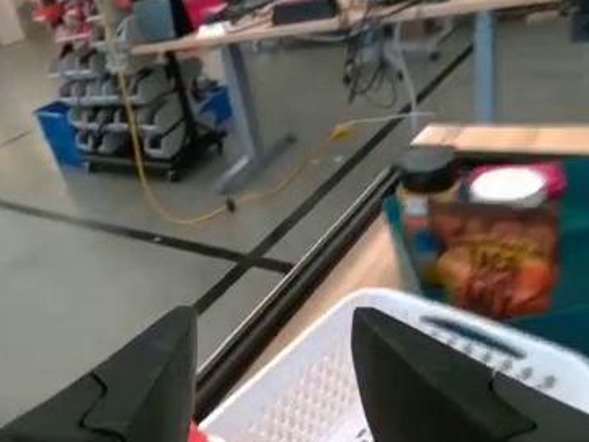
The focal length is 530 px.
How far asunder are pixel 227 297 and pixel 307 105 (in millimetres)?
1987

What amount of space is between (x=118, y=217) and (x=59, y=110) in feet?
3.99

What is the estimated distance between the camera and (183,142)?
300.8 centimetres

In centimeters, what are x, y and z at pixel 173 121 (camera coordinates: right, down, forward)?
(-68.4, -55.8, 292.9)

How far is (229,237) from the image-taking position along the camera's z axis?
2325mm

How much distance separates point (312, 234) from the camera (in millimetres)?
2225

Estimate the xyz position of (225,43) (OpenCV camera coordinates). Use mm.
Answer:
(-318, -805, 2406)

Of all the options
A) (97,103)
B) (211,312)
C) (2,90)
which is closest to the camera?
(211,312)

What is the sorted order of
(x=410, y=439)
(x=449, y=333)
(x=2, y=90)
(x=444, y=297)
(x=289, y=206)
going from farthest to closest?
(x=2, y=90), (x=289, y=206), (x=444, y=297), (x=449, y=333), (x=410, y=439)

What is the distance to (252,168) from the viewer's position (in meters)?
2.88

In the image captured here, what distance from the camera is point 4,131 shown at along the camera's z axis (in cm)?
446.9

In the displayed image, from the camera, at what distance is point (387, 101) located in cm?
335.1

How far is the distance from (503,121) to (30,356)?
7.884ft

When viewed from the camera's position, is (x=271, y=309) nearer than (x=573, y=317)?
No

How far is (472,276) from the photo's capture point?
0.37 meters

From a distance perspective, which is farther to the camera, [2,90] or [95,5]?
[2,90]

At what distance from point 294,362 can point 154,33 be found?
7.935 feet

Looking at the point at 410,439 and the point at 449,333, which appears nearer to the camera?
the point at 410,439

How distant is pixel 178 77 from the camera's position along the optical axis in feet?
9.43

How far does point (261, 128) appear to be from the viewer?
341.0 centimetres

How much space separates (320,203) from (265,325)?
2001 mm

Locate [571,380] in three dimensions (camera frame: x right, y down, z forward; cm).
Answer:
(13.3, 7.8, 27.0)

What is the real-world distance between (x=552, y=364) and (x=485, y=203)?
0.11 metres
